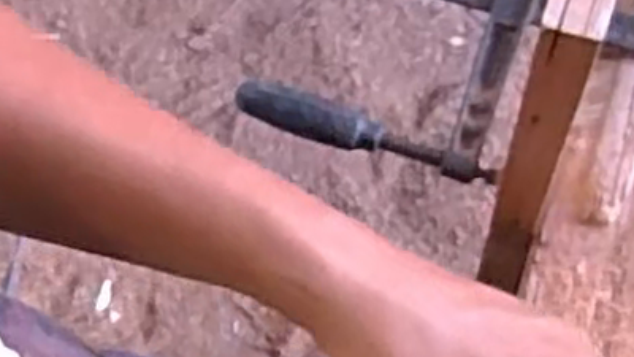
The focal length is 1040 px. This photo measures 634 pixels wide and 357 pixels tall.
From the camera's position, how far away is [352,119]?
792 mm

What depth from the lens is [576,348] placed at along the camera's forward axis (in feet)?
1.18

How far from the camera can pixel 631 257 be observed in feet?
2.37

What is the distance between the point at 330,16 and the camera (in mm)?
1656

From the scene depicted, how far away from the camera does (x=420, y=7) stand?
1653 mm

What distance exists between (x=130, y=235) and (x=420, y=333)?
0.11 metres

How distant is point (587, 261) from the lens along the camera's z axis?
2.362 ft

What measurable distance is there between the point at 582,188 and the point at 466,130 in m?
0.10

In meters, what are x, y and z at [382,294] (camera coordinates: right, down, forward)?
(0.022, 0.039, 0.345)

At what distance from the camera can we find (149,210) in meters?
0.36

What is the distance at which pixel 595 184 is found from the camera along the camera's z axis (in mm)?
733

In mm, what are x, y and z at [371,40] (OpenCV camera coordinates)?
(86, -216, 1628)

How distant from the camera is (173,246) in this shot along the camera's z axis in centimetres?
36.8

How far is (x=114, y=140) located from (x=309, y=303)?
0.09 meters

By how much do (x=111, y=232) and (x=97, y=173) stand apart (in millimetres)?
29

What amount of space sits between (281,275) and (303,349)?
3.571 feet

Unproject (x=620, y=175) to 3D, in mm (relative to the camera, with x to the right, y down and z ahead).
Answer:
(219, -2, 734)

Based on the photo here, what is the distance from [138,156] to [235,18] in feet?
4.32
